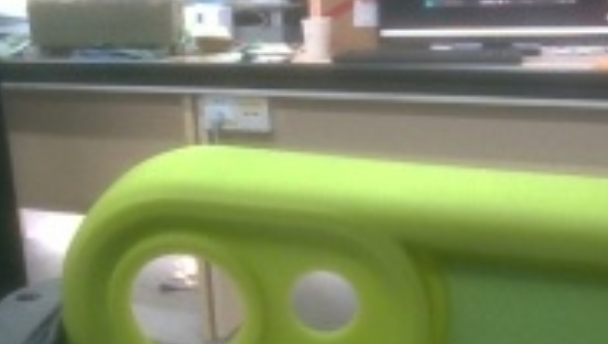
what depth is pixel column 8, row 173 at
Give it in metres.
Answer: approx. 1.400m
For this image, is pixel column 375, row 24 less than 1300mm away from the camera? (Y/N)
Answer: N
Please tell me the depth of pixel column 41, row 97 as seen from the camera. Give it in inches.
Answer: approx. 75.0in
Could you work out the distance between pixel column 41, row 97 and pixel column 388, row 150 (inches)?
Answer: approx. 36.4in
